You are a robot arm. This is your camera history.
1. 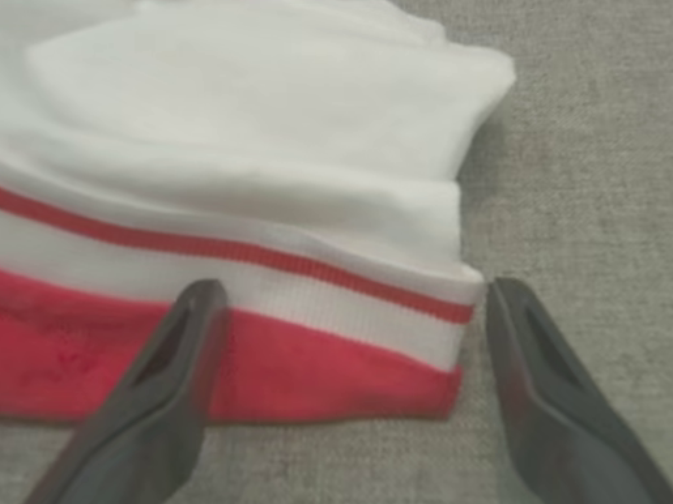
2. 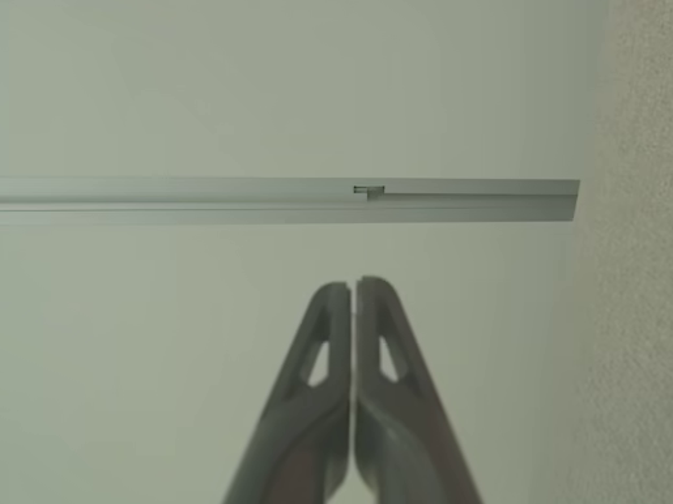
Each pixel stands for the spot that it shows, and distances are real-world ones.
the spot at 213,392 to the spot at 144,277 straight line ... 0.193 m
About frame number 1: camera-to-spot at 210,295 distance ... 0.099 m
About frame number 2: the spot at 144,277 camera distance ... 0.815 m
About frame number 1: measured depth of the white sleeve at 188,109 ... 0.112 m
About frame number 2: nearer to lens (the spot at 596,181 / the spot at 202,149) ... the spot at 596,181
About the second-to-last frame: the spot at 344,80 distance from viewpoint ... 0.114 m
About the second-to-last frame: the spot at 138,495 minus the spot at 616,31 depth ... -0.088 m
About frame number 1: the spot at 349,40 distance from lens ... 0.119 m
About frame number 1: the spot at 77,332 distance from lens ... 0.108 m
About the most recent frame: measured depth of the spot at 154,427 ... 0.921 m
